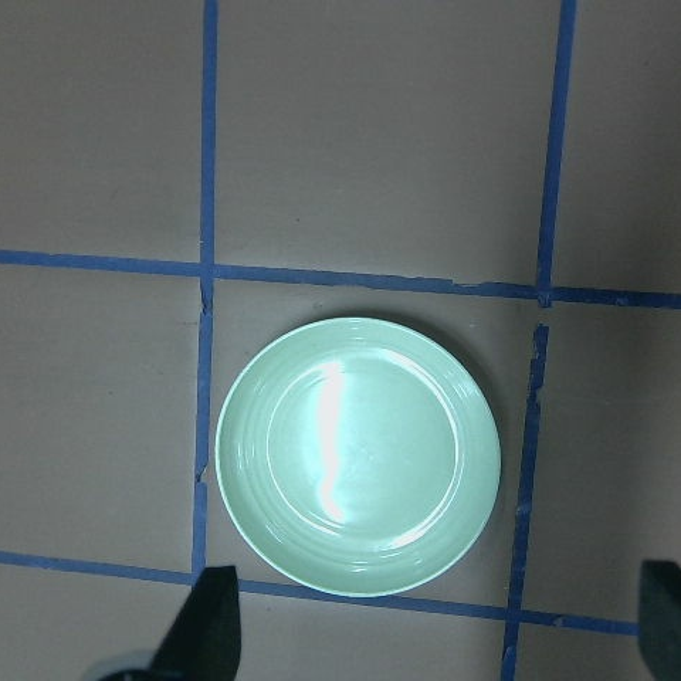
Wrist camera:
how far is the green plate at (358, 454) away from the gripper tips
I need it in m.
0.327
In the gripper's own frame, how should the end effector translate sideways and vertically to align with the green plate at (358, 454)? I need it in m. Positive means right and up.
[-0.031, -0.059]
